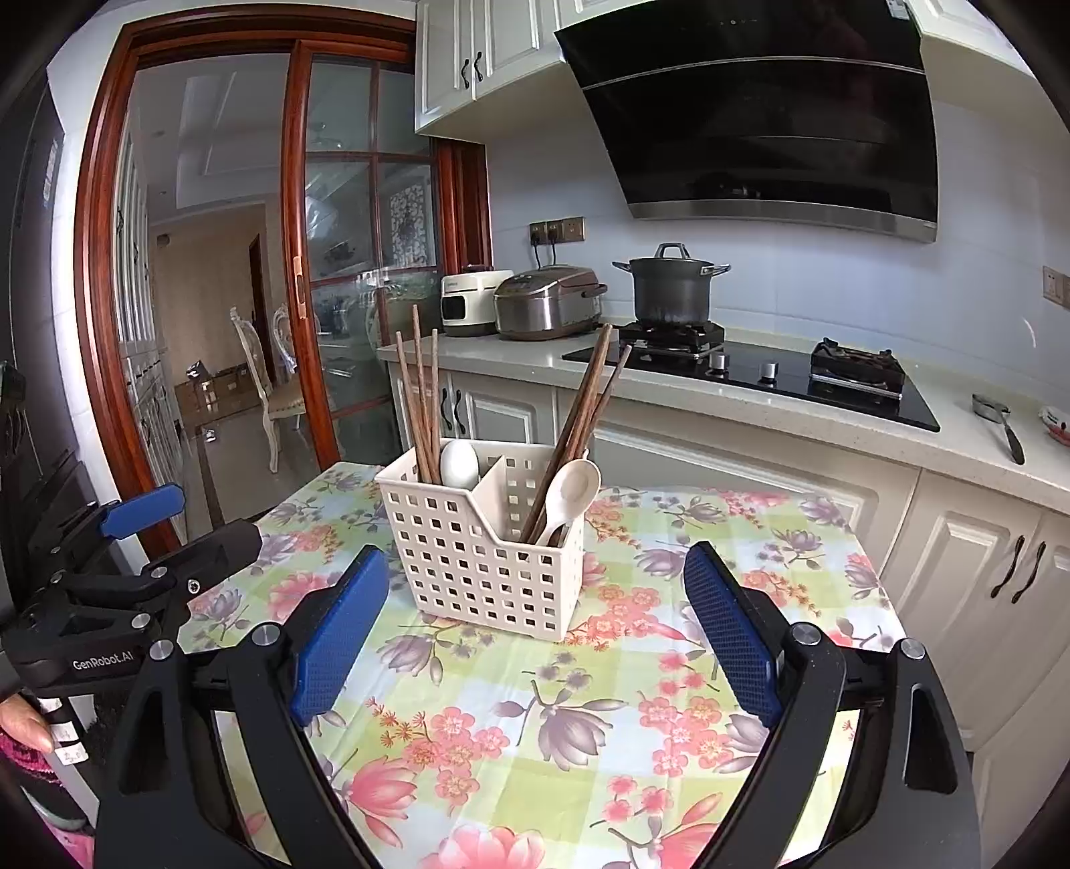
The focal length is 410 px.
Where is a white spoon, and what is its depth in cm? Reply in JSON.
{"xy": [574, 486], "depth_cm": 29.4}
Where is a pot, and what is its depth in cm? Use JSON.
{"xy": [670, 285], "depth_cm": 85.5}
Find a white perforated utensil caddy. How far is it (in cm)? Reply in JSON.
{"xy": [466, 562], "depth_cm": 31.2}
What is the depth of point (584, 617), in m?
0.351
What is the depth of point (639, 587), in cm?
38.0
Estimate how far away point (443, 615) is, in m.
0.350
